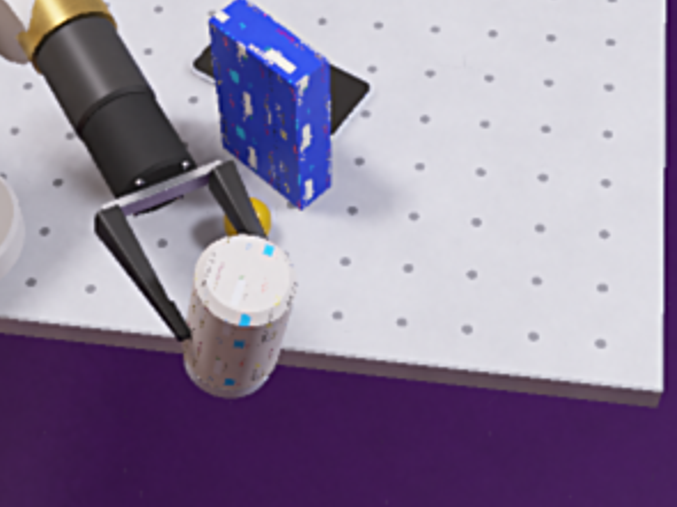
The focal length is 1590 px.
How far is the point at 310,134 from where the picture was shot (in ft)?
4.08

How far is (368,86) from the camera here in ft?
4.52

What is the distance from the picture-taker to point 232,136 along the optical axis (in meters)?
1.32

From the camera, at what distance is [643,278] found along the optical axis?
1281mm

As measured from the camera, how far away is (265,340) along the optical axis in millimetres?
986

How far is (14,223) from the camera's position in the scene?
1.27 meters

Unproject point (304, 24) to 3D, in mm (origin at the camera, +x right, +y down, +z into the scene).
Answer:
(-31, -206, 1427)

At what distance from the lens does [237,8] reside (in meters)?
1.22

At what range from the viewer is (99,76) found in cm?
106.4

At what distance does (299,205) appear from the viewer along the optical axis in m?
1.31
